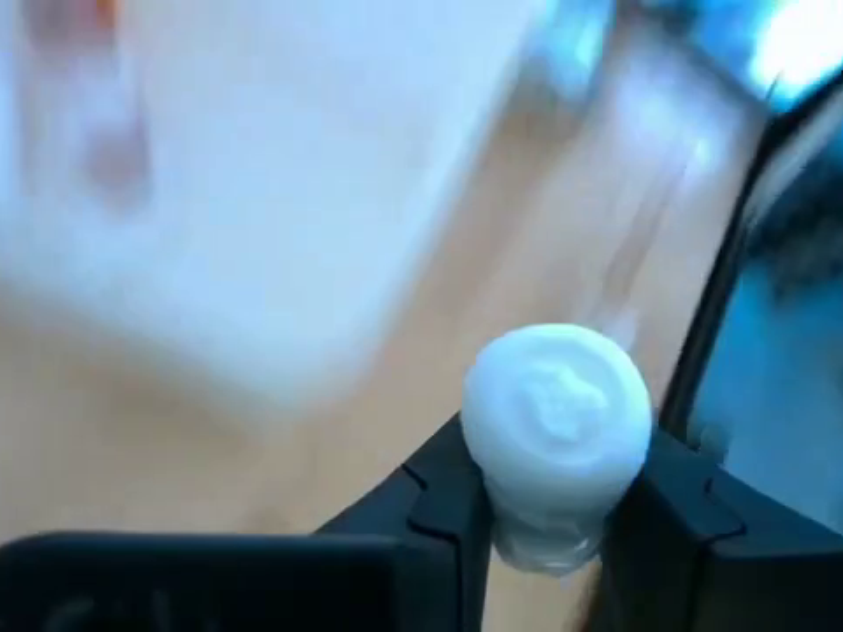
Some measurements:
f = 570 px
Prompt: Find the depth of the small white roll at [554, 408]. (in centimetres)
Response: roughly 7.3 centimetres

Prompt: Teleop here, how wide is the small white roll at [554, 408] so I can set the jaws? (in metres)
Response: roughly 0.024 metres

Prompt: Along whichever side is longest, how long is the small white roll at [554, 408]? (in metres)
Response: roughly 0.036 metres

